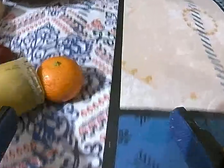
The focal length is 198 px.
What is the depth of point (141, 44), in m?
0.195
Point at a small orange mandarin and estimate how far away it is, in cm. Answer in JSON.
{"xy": [60, 79], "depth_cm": 12.6}
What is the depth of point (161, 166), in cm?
10.0
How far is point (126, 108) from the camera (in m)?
0.133
